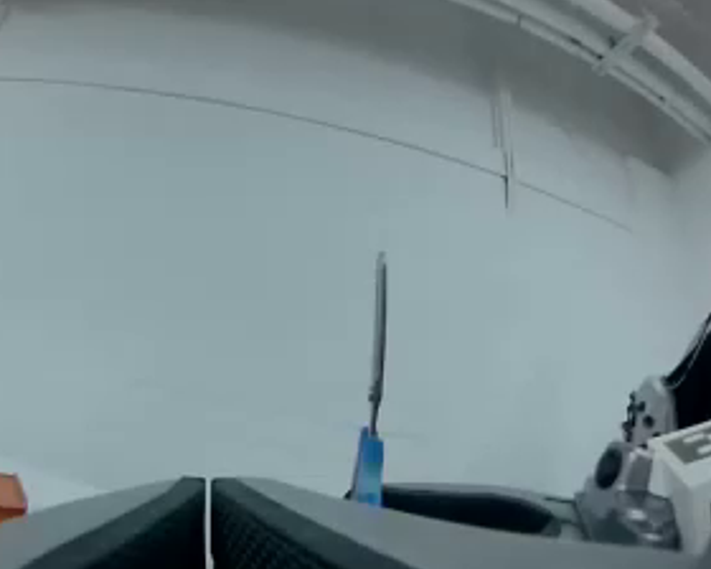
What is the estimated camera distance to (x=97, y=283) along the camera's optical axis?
1088 mm

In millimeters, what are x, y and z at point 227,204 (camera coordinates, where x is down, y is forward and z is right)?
(-292, 1304, -443)

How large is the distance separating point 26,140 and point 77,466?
1.28 m

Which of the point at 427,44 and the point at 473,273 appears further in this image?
the point at 427,44

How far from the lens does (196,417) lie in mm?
1123

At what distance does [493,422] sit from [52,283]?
1715 millimetres

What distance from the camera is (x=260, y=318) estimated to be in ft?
4.14

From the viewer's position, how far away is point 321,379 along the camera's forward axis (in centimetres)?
129.4

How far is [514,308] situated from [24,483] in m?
1.79

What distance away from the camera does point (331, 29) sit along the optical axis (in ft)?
5.45

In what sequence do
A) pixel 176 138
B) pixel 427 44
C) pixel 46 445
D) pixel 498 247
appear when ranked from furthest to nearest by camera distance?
pixel 427 44 > pixel 498 247 > pixel 176 138 > pixel 46 445

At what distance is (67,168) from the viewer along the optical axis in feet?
3.67

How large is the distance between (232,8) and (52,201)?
48.44 inches

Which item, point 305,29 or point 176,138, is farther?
point 305,29

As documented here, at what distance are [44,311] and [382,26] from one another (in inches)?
77.76

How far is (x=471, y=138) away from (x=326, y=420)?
1.35m

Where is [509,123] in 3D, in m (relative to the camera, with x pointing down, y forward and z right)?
(-0.754, 1.861, 0.767)

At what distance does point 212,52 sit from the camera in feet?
4.70

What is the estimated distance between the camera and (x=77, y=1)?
1.28 m

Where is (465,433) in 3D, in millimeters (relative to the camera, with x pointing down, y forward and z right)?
(539, 1446, 429)

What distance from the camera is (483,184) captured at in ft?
5.61

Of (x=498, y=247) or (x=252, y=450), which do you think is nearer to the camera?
(x=252, y=450)

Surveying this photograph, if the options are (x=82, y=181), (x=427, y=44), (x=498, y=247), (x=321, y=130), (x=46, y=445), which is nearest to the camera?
(x=46, y=445)
